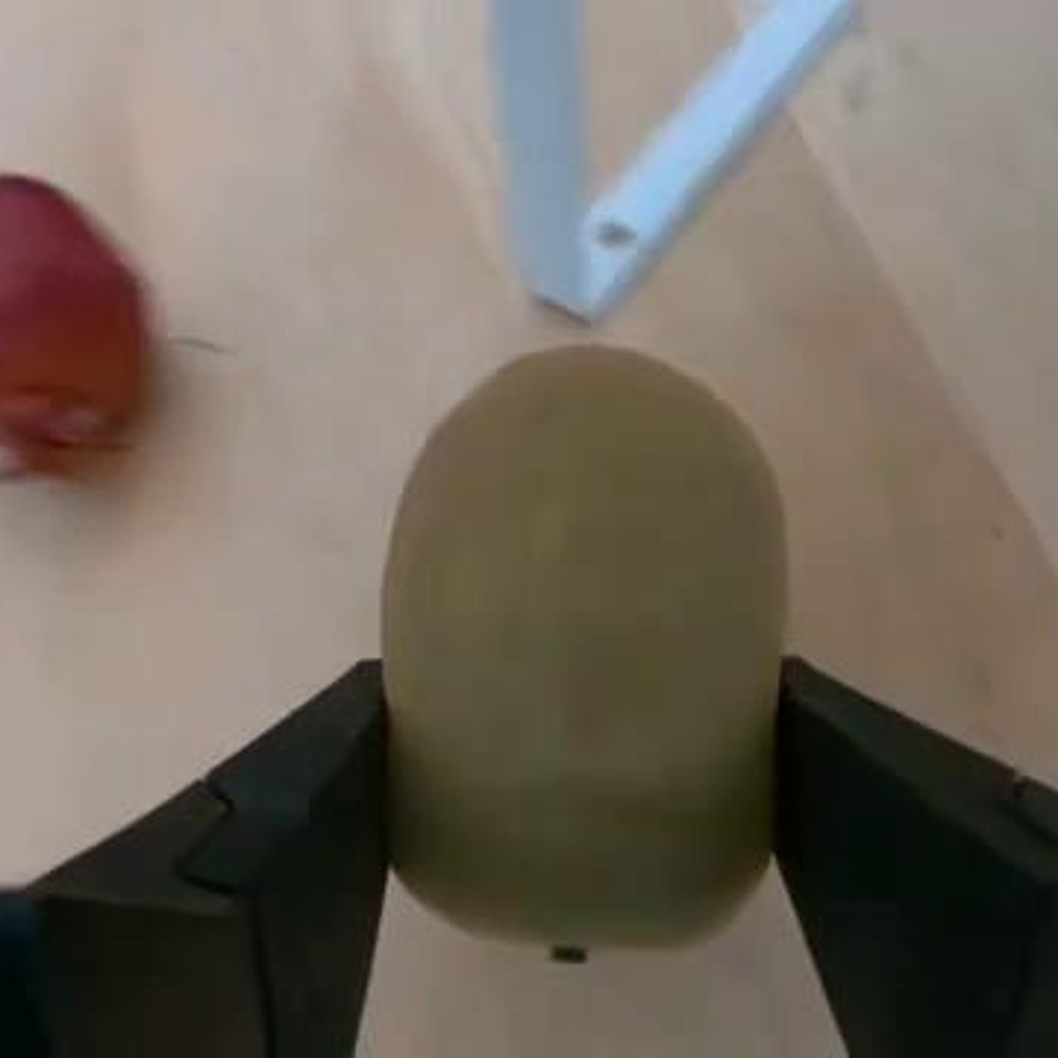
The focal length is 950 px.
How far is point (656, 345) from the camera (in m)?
0.179
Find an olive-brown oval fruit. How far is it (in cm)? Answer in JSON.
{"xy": [586, 553], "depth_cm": 8.8}
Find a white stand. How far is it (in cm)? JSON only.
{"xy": [621, 233], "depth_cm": 19.1}
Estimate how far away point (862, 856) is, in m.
0.079
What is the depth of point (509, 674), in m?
0.089
